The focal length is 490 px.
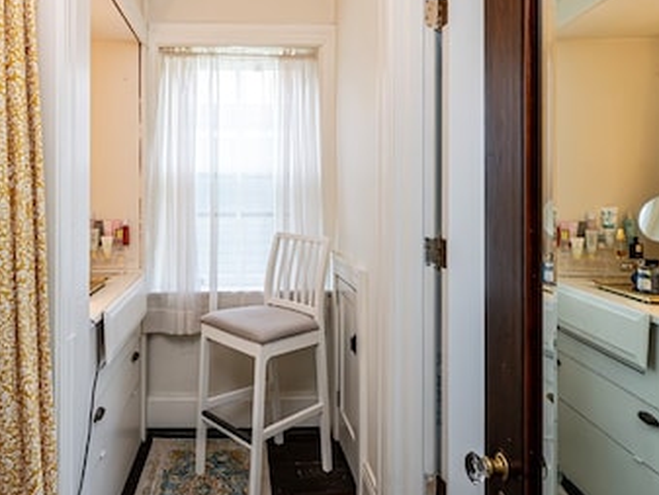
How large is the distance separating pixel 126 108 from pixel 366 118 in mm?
1360

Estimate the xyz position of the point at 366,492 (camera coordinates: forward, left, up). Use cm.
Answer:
(218, -12, -98)

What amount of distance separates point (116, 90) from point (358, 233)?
154 cm

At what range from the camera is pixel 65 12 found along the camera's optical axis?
3.93 ft

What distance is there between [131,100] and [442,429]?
7.04ft

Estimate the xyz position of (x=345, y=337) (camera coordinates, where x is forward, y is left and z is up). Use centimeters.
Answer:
(261, -5, -44)

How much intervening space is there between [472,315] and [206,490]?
143cm

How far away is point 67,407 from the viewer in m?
1.32

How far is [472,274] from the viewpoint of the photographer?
176cm

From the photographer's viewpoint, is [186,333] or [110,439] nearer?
[110,439]

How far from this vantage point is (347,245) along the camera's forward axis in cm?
254

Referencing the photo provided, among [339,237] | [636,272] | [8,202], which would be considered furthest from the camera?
[339,237]

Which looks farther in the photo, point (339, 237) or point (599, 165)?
point (339, 237)

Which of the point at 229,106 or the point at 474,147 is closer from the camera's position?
the point at 474,147

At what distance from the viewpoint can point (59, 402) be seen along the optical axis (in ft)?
4.23

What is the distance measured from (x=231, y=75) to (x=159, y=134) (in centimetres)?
53

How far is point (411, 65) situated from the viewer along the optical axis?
1.71 metres

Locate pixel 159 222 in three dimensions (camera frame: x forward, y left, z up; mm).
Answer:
(2661, 975, 147)

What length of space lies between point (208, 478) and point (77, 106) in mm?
1811

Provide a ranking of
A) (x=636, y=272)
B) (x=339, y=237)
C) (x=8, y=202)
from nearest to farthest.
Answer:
1. (x=636, y=272)
2. (x=8, y=202)
3. (x=339, y=237)

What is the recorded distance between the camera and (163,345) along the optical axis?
9.02 ft

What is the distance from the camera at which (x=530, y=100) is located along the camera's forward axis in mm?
739

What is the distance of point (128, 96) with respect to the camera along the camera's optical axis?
98.7 inches
